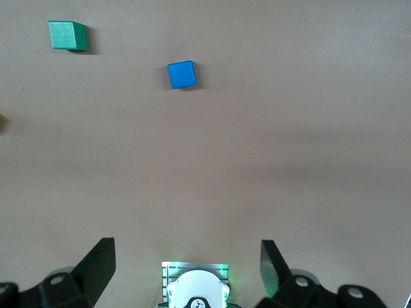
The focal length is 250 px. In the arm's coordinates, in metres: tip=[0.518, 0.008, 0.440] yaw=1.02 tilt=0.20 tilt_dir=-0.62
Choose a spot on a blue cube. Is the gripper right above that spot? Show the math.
Blue cube: at (181, 75)
Going straight down, the gripper lands at: (203, 121)
Offset right in the image ≈ -0.041 m
Offset up in the image ≈ 0.106 m
Image right, in the arm's axes = (cos(yaw), sin(yaw)) = (cos(1.02), sin(1.02)) = (0.523, 0.852)
Image up, in the arm's axes = (-sin(yaw), cos(yaw)) = (-0.852, 0.523)
Move = offset right × image right + offset up × image up = -0.041 × (0.523, 0.852) + 0.106 × (-0.852, 0.523) = (-0.112, 0.021) m
New position = tip + move = (0.518, 0.008) + (-0.112, 0.021) = (0.406, 0.029) m
Distance to move = √((-0.112)² + 0.021²) = 0.114 m
Lined up (within 0.02 m)? 0.114 ≥ 0.02, so no
